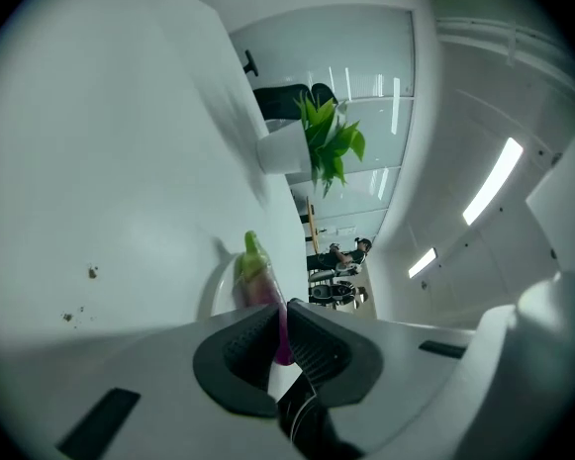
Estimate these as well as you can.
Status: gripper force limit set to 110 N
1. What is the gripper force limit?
110 N
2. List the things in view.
Gripper, eggplant, plate, potted plant, table, people, ceiling lights
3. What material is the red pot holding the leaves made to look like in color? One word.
White
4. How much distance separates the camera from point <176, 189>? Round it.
10 cm.
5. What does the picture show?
A robot gripper reaches toward a purple eggplant with a green stem on a plate, on a white table with a potted plant and people in the background.
